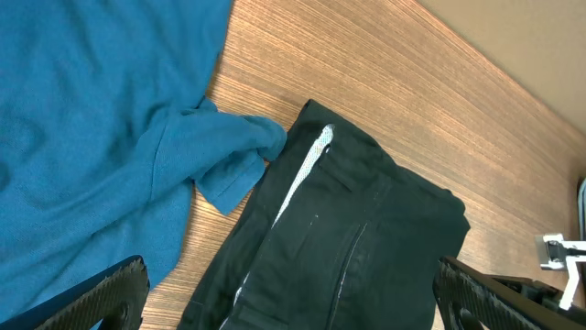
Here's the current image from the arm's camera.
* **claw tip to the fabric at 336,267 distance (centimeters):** 25.6
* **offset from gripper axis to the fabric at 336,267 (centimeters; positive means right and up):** 4.9, -17.7
